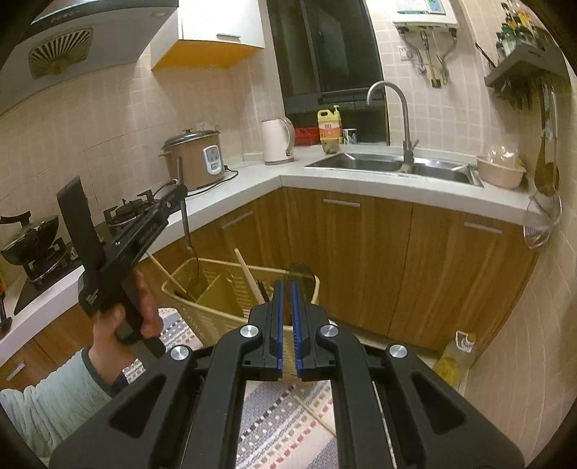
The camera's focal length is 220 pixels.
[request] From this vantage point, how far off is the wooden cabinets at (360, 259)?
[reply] Looks like 32.7in.
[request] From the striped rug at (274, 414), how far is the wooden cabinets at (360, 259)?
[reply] My estimate is 27.6in.
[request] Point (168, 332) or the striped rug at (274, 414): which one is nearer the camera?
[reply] The striped rug at (274, 414).
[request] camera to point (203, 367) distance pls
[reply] 2.7in or so.
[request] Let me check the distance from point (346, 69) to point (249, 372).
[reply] It comes to 57.6in.
